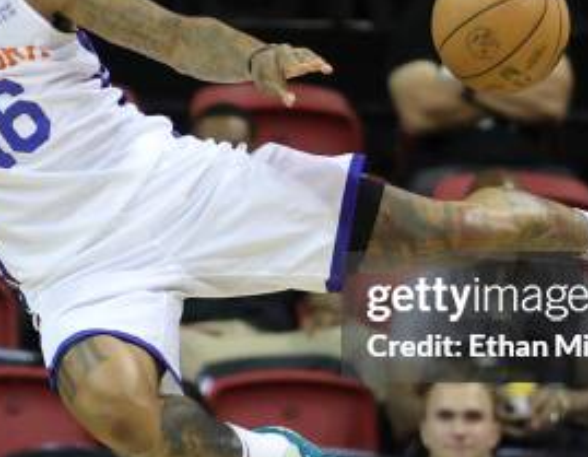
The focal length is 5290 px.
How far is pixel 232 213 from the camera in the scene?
11.1 metres

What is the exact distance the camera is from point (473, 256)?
12.7 m

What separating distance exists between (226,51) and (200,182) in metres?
0.73

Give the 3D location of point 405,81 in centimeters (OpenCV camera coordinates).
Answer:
(35, -46, 1660)

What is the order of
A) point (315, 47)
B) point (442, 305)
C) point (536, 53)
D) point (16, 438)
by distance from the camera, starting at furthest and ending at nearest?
point (315, 47), point (16, 438), point (442, 305), point (536, 53)

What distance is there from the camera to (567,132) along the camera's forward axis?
60.7 ft

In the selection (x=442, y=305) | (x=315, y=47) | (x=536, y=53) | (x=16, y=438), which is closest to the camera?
(x=536, y=53)

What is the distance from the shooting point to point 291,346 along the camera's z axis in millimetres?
16038

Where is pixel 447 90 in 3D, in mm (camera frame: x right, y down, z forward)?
(480, -432, 16585)

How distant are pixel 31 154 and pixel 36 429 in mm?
4870

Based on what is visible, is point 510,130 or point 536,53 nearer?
point 536,53

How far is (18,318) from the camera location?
55.4ft

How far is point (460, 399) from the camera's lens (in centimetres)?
1460

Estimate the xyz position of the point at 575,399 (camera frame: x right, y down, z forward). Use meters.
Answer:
(0.84, 0.51, 15.81)

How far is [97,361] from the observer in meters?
10.7

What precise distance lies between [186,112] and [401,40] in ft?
4.89

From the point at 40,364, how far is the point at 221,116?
3.51 feet

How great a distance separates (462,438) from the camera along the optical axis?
14618mm

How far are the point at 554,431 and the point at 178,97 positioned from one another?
3393 mm

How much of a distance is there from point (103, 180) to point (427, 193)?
199 inches

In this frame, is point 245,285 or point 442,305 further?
point 442,305

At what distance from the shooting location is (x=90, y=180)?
11.1 meters
